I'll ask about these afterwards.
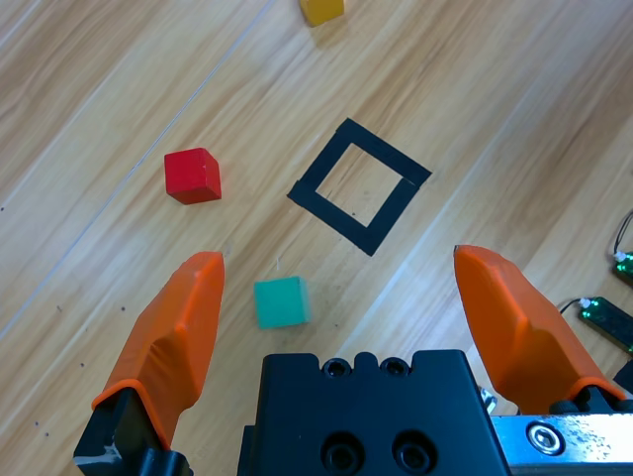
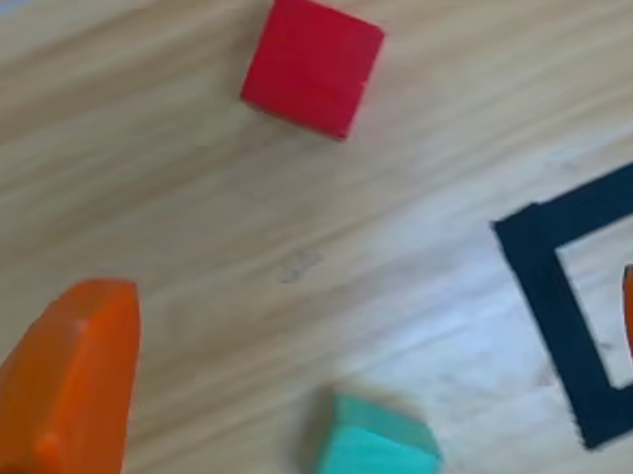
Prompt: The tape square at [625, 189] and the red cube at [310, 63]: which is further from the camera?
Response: The tape square

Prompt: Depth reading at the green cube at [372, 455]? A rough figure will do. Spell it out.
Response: Thirty centimetres

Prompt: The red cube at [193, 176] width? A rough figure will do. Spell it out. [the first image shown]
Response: Five centimetres

